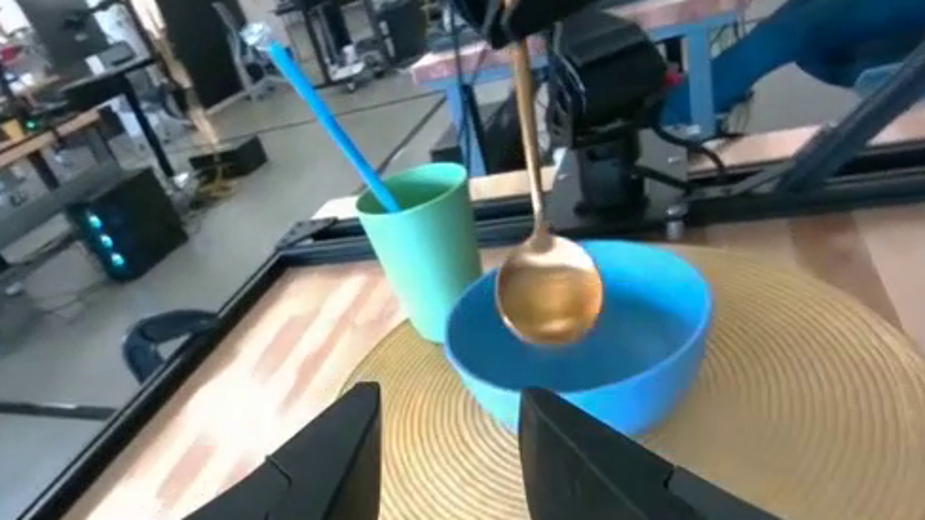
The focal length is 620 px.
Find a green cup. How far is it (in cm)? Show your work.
Pixel: (424, 238)
Opposite edges: (386, 272), (474, 235)
Span in the image = √((474 − 386)² + (272 − 235)²) = 95 px
Real span ≈ 6.9 cm
Distance from the camera = focal length × real span ÷ span in the image = 620 × 6.9 ÷ 95 = 45.0 cm
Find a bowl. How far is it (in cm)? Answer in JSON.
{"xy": [631, 393], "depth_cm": 29.2}
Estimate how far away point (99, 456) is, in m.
0.497
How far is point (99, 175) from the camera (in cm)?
359.7
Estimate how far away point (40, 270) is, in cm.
416.1
